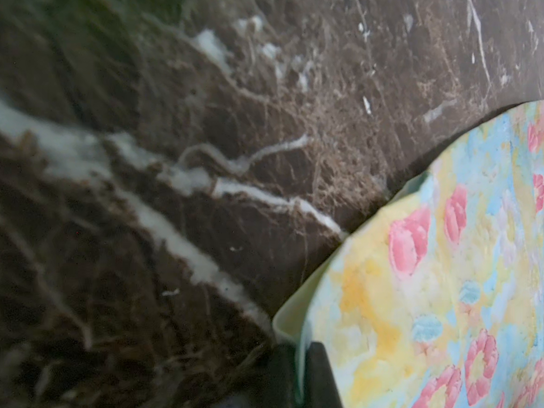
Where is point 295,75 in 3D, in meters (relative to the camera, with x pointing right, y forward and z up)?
(0.008, 0.098, 0.039)

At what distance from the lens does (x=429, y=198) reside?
0.146 metres

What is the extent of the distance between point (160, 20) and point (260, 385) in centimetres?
10.1

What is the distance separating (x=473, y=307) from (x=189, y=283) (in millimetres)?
184

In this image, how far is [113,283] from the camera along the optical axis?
0.073m

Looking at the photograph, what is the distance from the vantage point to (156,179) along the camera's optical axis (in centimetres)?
7.6

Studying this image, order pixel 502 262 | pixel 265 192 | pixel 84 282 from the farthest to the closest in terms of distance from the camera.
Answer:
pixel 502 262, pixel 265 192, pixel 84 282

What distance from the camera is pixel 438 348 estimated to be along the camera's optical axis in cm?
16.1

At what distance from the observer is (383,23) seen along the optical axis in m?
0.125

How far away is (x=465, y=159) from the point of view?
0.180m

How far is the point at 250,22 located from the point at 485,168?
188mm

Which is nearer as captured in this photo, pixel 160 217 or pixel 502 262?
pixel 160 217

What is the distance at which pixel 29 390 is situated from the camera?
67mm

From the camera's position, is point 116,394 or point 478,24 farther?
point 478,24

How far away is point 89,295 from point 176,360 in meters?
0.028

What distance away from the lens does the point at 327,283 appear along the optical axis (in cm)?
11.0

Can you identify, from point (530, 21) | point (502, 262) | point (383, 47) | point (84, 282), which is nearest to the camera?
point (84, 282)

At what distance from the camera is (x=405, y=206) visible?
135 millimetres

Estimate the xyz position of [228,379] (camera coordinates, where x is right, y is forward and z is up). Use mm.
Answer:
(-12, 95, -48)

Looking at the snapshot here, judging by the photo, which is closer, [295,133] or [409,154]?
[295,133]

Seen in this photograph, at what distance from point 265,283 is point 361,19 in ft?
0.325

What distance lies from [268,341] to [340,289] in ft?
0.101

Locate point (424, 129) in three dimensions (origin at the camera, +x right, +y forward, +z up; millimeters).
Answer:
(80, 155, 37)
